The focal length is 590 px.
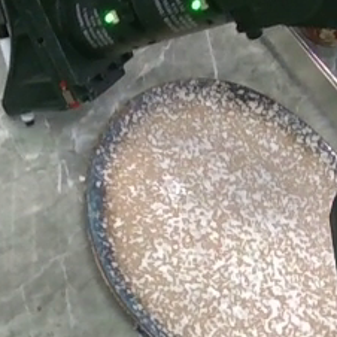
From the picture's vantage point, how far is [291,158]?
0.56 metres

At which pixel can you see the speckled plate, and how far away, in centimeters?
(216,235), 48.2 centimeters

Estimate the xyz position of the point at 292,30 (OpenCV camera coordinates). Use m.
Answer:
(0.137, -0.152, 0.630)

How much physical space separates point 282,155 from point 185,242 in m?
0.15

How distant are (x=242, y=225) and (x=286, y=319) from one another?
83 millimetres

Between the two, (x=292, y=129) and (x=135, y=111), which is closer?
(x=135, y=111)

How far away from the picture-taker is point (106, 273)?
1.364 ft

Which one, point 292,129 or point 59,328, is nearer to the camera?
point 59,328

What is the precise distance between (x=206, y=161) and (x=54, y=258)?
0.16 metres

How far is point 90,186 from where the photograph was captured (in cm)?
44.5

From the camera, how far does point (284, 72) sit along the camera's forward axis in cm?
62.8

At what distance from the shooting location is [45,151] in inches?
18.39

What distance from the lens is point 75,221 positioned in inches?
17.66

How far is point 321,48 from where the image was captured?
2.099 ft

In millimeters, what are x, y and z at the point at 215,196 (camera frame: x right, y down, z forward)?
(40, 23, 501)

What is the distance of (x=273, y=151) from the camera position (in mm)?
552

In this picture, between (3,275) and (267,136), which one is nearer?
(3,275)

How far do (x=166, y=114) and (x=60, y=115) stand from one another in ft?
0.31
